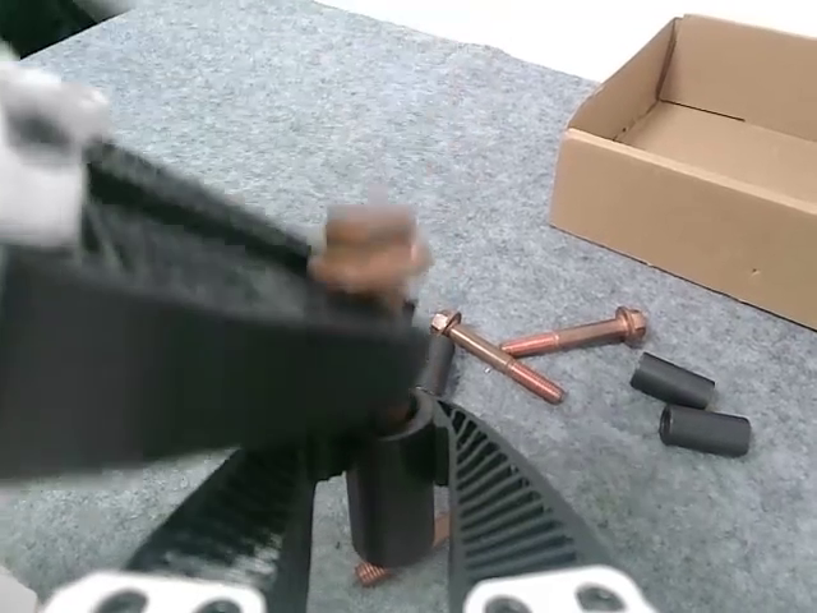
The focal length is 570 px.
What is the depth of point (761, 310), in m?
0.32
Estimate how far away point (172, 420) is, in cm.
7.1
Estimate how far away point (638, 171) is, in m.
0.30
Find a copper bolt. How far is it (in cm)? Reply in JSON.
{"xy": [626, 328], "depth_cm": 29.7}
